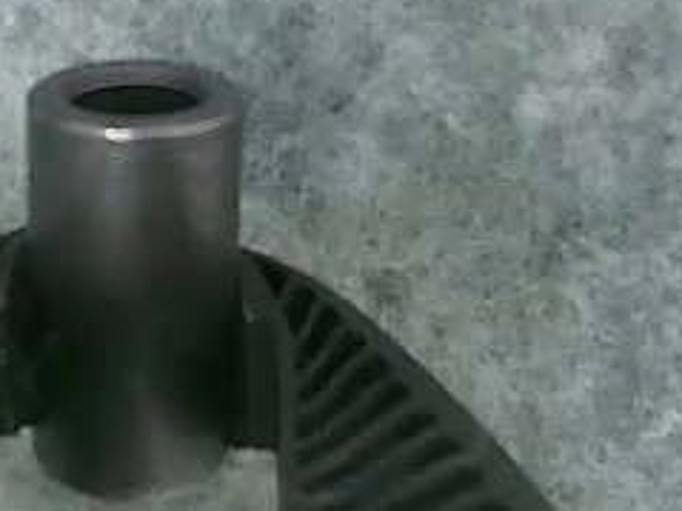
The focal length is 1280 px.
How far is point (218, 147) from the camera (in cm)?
11.1
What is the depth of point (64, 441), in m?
0.116
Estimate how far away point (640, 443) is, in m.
0.146
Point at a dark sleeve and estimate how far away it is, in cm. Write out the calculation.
Location: (132, 215)
Edge pixels: (135, 61), (135, 495)
Size in pixels = 495 - 61 = 434 px
True size ≈ 3.9 cm
Distance from the camera = focal length × true size / size in pixels = 1280 × 3.9 / 434 = 11.5 cm
